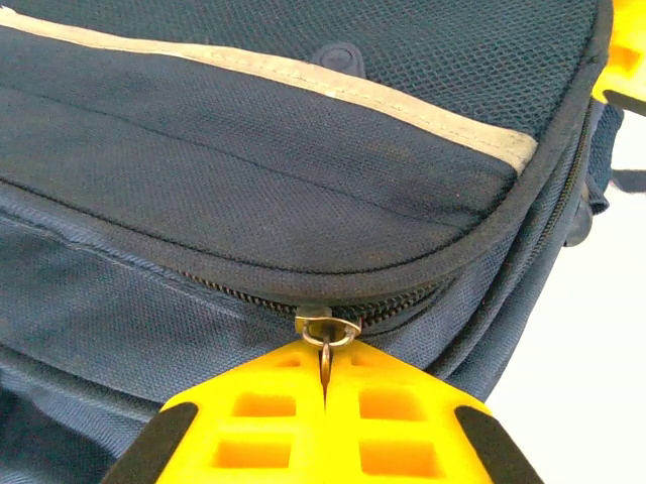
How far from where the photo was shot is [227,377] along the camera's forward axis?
7.2 cm

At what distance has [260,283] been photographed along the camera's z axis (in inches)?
3.26

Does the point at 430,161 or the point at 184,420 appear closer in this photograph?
the point at 184,420

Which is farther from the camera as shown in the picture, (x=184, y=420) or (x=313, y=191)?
(x=313, y=191)

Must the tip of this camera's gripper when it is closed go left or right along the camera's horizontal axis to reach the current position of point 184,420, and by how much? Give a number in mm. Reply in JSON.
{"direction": "left", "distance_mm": 22}

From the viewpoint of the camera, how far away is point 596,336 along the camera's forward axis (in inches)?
11.59

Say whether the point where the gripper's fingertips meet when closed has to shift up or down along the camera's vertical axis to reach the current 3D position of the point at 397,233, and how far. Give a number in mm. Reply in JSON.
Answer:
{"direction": "up", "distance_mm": 31}

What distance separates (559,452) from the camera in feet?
0.854

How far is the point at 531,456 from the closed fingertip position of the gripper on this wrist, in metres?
0.238

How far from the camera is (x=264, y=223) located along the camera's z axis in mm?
88

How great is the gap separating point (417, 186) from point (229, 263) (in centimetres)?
4.5

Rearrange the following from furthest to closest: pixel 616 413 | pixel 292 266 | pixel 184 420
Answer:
pixel 616 413
pixel 292 266
pixel 184 420

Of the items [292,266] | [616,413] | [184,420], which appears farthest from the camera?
[616,413]

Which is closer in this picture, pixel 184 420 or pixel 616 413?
pixel 184 420

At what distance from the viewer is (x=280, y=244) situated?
0.085 meters

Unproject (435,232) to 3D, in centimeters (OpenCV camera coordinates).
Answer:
(2.5, -0.2, 8.7)

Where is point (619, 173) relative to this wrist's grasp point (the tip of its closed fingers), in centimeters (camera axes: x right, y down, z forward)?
(26.4, -8.9, 25.2)

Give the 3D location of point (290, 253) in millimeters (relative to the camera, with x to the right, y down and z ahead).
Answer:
(-7, 3, 84)

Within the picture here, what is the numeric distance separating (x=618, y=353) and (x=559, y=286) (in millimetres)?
65

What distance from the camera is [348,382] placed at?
7.0 cm

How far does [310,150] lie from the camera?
0.092 meters

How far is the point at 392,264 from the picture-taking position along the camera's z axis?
8.3 centimetres

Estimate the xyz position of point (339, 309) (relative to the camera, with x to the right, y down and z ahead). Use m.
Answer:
(0.004, 0.015, 0.086)

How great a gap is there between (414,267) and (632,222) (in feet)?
1.166

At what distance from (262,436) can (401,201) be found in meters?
0.056

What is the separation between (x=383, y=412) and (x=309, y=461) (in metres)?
0.024

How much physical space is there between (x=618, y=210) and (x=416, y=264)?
347 mm
